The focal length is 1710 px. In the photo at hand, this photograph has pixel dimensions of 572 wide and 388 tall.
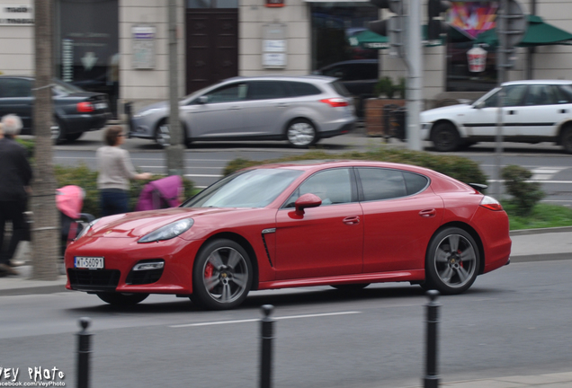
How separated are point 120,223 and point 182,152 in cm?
904

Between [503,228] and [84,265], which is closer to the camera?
[84,265]

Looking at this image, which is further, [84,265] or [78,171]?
[78,171]

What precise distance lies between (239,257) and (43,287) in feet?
12.9

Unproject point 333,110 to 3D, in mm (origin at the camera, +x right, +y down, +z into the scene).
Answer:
(1174, -2090, 42625)

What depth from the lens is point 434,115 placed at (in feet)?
141

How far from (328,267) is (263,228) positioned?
0.98 metres

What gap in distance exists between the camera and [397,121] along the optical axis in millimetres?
41687

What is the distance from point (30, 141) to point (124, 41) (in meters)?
28.2

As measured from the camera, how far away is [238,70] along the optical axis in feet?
184

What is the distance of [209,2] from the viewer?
56312mm

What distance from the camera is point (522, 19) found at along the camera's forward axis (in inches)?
1010

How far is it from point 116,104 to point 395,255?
135ft

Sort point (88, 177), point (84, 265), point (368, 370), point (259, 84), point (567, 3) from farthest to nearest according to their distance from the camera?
point (567, 3)
point (259, 84)
point (88, 177)
point (84, 265)
point (368, 370)

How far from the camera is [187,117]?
43.1 meters

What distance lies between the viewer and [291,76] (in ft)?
144

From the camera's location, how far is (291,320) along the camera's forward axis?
14.8 metres

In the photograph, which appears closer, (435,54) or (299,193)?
(299,193)

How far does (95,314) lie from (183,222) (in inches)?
52.2

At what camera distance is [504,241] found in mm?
17922

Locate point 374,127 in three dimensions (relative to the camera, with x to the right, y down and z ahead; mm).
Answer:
(2569, -1943, 49719)

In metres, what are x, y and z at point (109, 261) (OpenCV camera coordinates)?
(-1.51, 0.58, 14.65)

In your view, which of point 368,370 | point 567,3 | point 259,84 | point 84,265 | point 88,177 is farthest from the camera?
point 567,3
